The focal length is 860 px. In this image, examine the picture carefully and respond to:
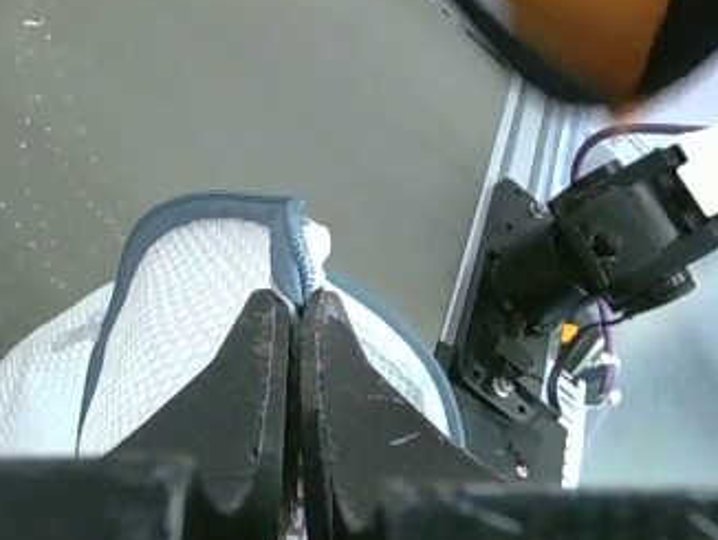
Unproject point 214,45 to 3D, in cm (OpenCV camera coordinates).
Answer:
(-9.3, -14.5, 54.2)

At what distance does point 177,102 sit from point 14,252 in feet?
0.49

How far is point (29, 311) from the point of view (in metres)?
0.39

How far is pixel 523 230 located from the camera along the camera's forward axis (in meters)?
0.66

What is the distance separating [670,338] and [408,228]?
0.29 m

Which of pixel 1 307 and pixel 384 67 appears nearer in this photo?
pixel 1 307

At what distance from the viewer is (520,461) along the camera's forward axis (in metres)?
0.56

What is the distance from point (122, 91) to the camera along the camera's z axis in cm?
47.6

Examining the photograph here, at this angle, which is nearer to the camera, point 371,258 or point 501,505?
point 501,505

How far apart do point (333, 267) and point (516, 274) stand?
13.5cm

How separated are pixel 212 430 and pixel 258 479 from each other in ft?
0.05

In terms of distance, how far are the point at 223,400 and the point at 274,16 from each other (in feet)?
1.76

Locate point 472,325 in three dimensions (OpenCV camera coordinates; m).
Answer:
(0.073, 0.035, 0.574)

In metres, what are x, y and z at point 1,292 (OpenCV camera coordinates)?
(-0.164, 0.010, 0.383)

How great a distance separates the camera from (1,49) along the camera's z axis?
17.10 inches

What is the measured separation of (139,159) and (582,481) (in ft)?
1.49

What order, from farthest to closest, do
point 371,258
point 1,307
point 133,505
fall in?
point 371,258 > point 1,307 > point 133,505

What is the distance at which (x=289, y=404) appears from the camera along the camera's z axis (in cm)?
10.2

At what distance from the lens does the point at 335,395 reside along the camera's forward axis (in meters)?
0.10

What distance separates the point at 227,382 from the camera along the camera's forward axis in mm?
101

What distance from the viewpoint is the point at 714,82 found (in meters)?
0.80

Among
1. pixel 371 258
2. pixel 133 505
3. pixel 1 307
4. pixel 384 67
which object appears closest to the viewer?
pixel 133 505
